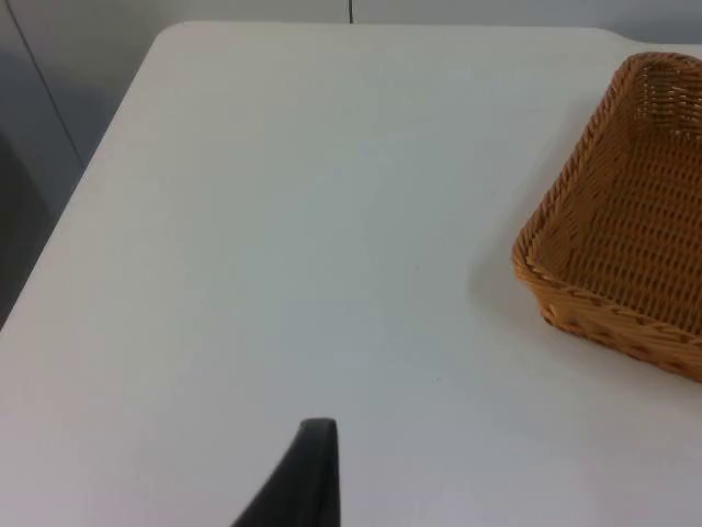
- measured depth of the point at [24, 178] (cm): 103.7
- depth to the point at [97, 410] (cm): 45.2
- the point at [656, 158] vs the point at [446, 503] nearer: point at [446, 503]
- the point at [606, 390] distance to camera (cm): 44.9
- the point at [217, 238] to the point at [656, 158] dist (cm): 38.1
- measured distance the point at [606, 390] to the point at [97, 410] (cm): 33.8
- depth at the point at [375, 147] (cm): 62.8
- the point at [217, 238] observed depth (cm): 55.6
